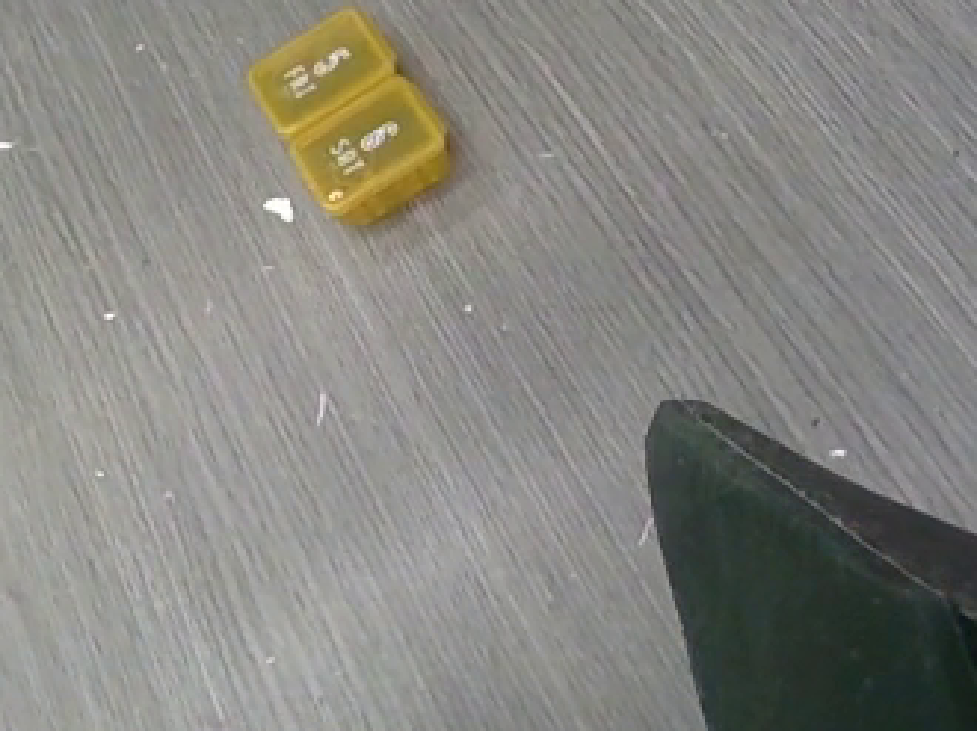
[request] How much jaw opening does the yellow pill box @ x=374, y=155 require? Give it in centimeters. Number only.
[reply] 4.2
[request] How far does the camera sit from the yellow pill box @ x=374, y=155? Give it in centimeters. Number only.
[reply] 32.7
